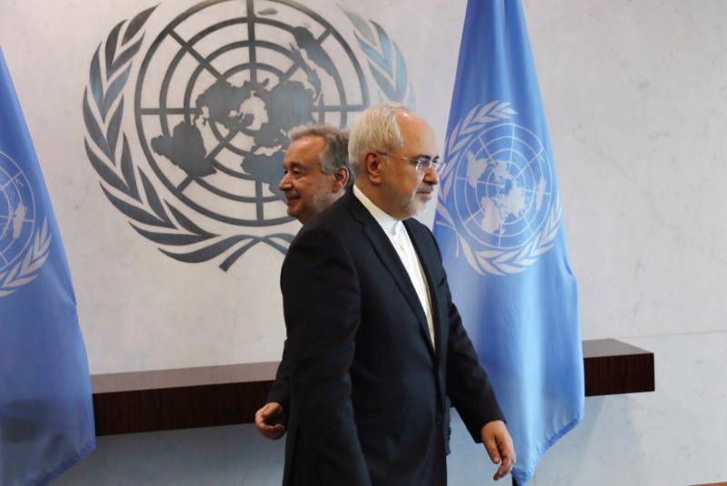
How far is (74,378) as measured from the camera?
2.46m

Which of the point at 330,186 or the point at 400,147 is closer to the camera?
the point at 400,147

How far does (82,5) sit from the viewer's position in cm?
284

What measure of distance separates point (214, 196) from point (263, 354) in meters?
0.65

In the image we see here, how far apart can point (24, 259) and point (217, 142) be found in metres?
0.85

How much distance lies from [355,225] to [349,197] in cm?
10

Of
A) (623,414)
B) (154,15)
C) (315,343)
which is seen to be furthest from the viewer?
(623,414)

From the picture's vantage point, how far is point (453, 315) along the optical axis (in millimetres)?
2043

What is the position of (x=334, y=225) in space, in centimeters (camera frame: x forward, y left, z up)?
(170, 6, 4)

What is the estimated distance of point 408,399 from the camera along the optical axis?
1718 mm

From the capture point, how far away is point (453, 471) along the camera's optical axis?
10.8 ft

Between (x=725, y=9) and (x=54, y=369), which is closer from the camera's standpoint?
(x=54, y=369)

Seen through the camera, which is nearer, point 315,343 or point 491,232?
point 315,343

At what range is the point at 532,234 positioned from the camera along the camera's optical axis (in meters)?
2.76

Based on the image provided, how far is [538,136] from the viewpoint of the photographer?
2.75 meters

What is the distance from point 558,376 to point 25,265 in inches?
72.9

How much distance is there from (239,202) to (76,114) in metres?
0.68

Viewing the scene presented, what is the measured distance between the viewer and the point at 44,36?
9.25 ft

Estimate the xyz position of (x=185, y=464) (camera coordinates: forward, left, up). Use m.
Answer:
(3.07, 0.71, -0.88)

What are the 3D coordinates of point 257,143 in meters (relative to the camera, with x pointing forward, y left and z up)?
(2.98, 0.41, 0.39)

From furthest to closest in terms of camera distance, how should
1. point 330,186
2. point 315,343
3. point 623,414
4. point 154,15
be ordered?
point 623,414
point 154,15
point 330,186
point 315,343

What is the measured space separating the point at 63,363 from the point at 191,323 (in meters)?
0.61

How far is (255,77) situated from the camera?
2965 mm
